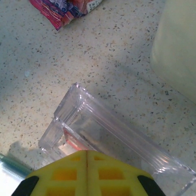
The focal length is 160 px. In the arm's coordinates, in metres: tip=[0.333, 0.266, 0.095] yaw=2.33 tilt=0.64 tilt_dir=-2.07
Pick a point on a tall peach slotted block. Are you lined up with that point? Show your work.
Tall peach slotted block: at (186, 49)
Going straight down, the gripper lands at: (104, 142)
Error right in the image ≈ 0.059 m
Error up in the image ≈ 0.064 m
Image right, in the arm's axes = (cos(yaw), sin(yaw)) = (cos(2.33), sin(2.33)) = (-0.688, 0.725)
Image up, in the arm's axes = (-sin(yaw), cos(yaw)) = (-0.725, -0.688)
Move = error right × image right + error up × image up = 0.059 × (-0.688, 0.725) + 0.064 × (-0.725, -0.688) = (-0.087, -0.001) m
Target = tip + move = (0.333, 0.266) + (-0.087, -0.001) = (0.246, 0.265) m
Length of the move = √((-0.087)² + (-0.001)²) = 0.087 m
Lined up (within 0.02 m)? 0.087 ≥ 0.02, so no
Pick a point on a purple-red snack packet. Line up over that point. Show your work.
Purple-red snack packet: at (66, 9)
Going straight down, the gripper lands at: (104, 142)
Error right in the image ≈ -0.033 m
Error up in the image ≈ 0.141 m
Image right, in the arm's axes = (cos(yaw), sin(yaw)) = (cos(2.33), sin(2.33)) = (-0.688, 0.725)
Image up, in the arm's axes = (-sin(yaw), cos(yaw)) = (-0.725, -0.688)
Move = error right × image right + error up × image up = -0.033 × (-0.688, 0.725) + 0.141 × (-0.725, -0.688) = (-0.080, -0.121) m
Target = tip + move = (0.333, 0.266) + (-0.080, -0.121) = (0.253, 0.145) m
Length of the move = √((-0.080)² + (-0.121)²) = 0.145 m
Lined up already (within 0.02 m)? 0.145 ≥ 0.02, so no
